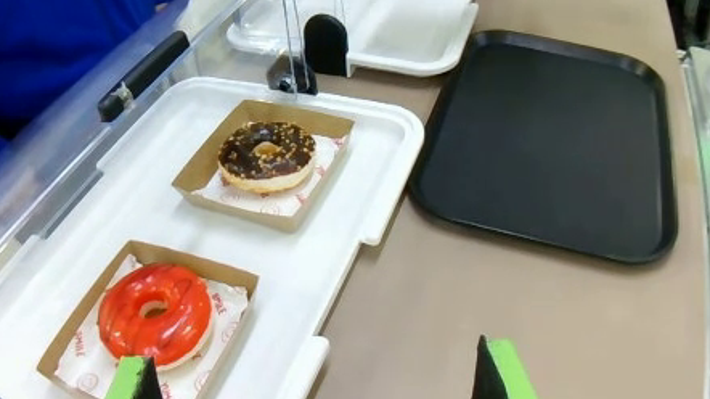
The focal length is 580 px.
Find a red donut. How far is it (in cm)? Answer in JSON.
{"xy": [156, 312], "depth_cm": 44.1}
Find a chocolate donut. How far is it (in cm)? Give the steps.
Pixel: (267, 156)
Endpoints: (219, 157), (314, 157)
Size in pixels = 314 - 219 = 95 px
True size ≈ 9.2 cm
Depth = focal length · true size / size in pixels = 580 · 9.2 / 95 = 56.2 cm
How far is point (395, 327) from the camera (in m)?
0.439
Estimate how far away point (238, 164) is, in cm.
55.4
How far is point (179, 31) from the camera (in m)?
0.415
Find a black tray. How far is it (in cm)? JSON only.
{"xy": [546, 148], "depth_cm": 55.7}
